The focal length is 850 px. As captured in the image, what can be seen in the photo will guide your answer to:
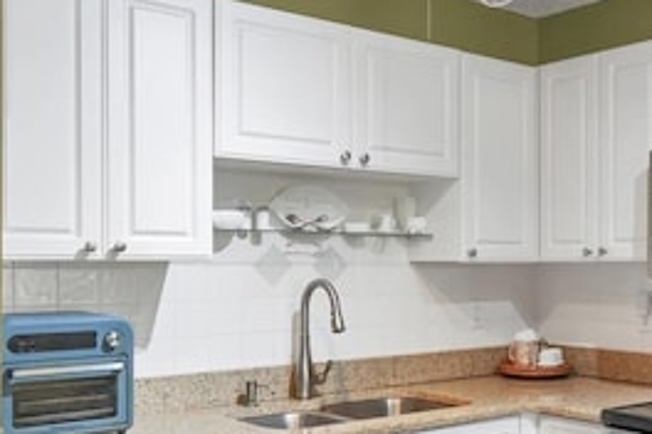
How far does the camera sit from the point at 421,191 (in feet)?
11.3

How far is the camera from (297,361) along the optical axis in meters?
3.13

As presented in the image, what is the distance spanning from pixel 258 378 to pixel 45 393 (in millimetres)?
861

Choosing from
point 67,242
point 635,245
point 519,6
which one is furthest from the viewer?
point 519,6

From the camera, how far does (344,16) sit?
3.27m

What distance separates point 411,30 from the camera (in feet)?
11.3

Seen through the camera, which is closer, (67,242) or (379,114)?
(67,242)

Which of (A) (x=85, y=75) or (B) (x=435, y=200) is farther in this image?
(B) (x=435, y=200)

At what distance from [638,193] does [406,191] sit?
0.94m

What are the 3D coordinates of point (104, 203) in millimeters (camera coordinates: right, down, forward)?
(-583, -31, 2532)

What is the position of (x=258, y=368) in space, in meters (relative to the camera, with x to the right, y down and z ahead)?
(-0.22, 0.54, 3.09)

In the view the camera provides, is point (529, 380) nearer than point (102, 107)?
No

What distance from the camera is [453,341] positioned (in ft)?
11.7

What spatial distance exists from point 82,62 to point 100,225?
44cm

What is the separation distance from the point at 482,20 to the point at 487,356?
144 centimetres

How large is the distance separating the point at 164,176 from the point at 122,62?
0.33 m

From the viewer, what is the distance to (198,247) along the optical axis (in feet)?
8.79

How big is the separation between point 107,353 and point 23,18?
35.2 inches

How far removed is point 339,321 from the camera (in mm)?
3057

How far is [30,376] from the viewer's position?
232 cm

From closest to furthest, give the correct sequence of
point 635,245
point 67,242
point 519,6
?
point 67,242 → point 635,245 → point 519,6

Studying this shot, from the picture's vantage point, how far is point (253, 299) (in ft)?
10.2

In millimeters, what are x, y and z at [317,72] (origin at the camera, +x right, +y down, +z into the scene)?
(-14, -474, 2930)
